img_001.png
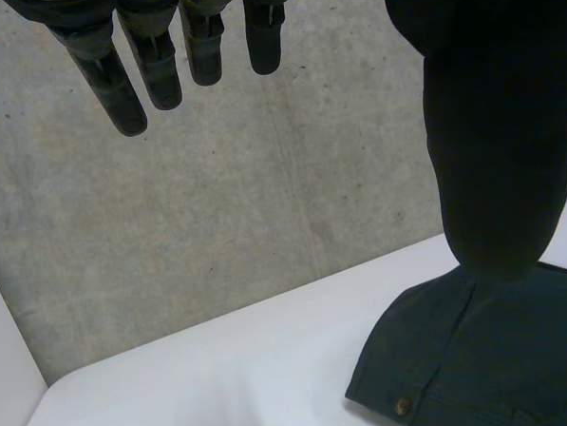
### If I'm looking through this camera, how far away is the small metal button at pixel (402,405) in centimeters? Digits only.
37.7

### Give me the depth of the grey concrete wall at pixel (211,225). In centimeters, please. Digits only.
72.6

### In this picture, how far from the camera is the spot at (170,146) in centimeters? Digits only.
68.3

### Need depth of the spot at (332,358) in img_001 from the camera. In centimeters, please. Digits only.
52.6

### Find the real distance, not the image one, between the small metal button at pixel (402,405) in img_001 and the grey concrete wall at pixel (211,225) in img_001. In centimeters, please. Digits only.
46.9

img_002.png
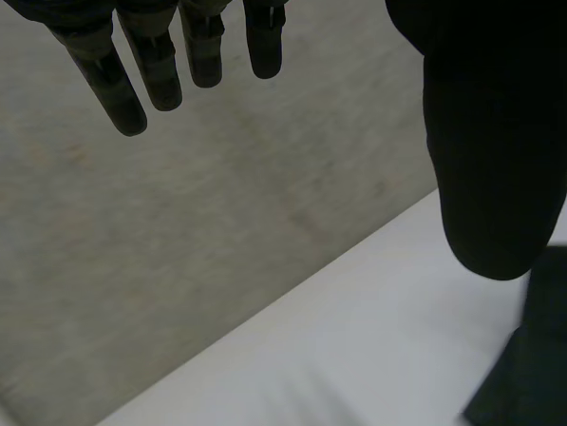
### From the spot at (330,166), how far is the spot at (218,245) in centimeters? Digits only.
26.6

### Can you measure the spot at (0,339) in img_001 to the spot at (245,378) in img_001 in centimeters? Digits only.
41.7

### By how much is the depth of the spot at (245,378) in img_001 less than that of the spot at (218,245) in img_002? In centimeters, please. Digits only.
15.2

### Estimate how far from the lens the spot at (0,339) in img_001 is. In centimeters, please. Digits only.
59.7

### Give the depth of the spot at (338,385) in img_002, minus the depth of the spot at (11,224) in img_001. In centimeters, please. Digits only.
-24.0

